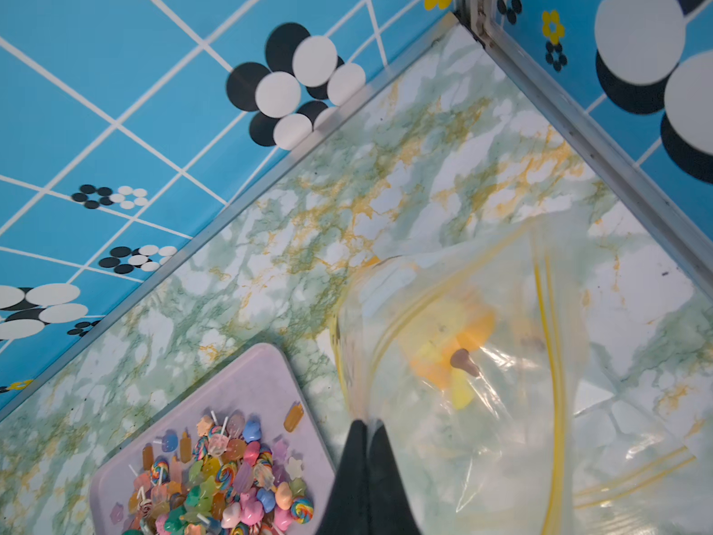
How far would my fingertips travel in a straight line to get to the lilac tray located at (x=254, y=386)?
31 centimetres

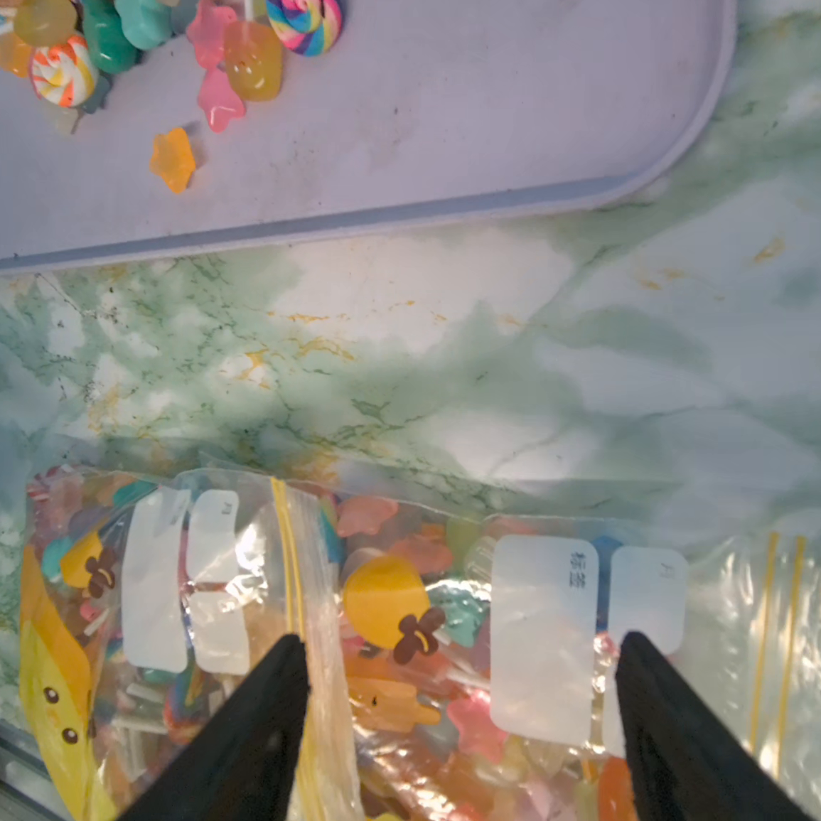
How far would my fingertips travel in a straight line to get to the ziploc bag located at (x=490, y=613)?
4 centimetres

